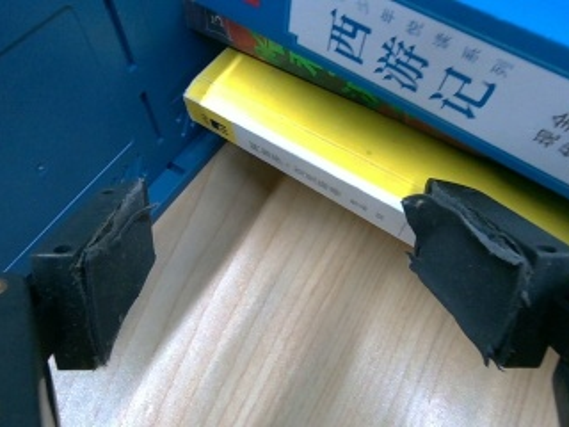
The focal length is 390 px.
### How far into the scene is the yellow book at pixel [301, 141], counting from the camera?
11.4 cm

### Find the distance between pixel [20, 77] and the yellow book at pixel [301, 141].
7.4 cm

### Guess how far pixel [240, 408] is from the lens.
12.4 cm

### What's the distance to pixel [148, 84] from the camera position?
12.8 cm

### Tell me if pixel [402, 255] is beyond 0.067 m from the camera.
Yes

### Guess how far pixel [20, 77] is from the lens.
8.8 cm

